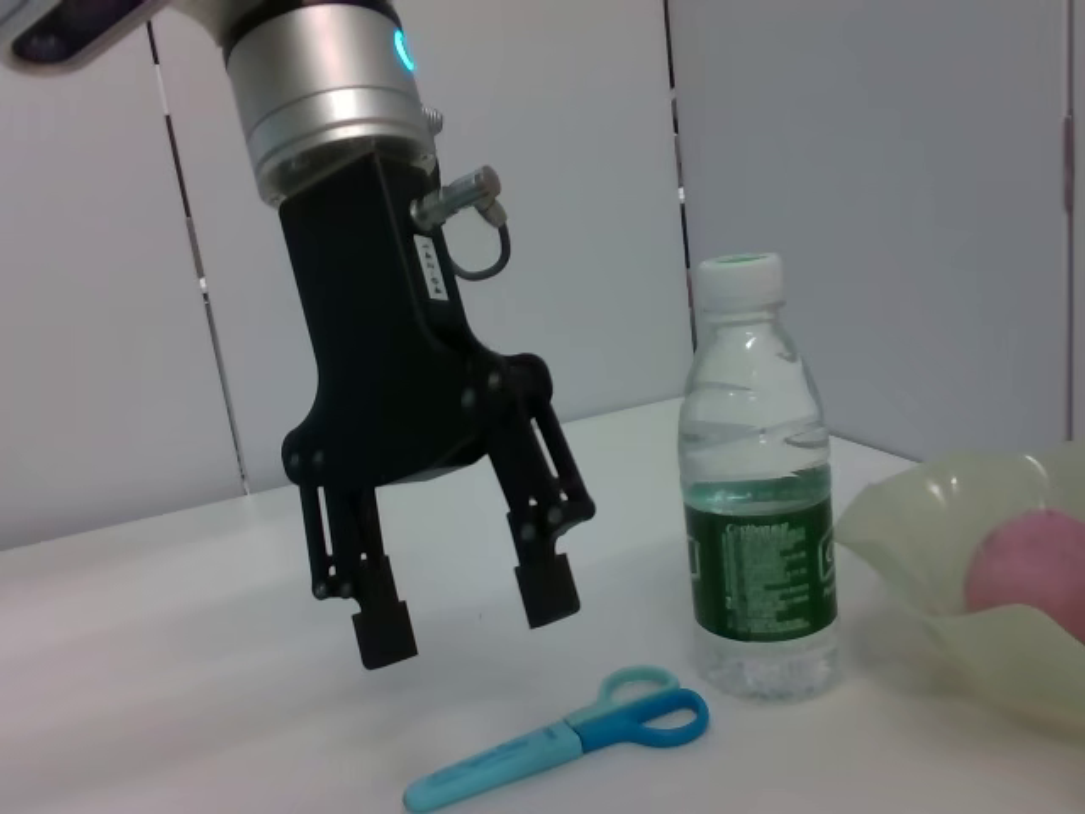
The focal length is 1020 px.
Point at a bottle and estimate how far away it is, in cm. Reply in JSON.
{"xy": [751, 428], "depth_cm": 39.2}
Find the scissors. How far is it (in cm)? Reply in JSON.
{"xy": [607, 721], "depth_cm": 40.4}
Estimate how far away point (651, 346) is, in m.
0.91
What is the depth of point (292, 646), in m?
0.53
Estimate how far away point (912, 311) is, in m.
0.66
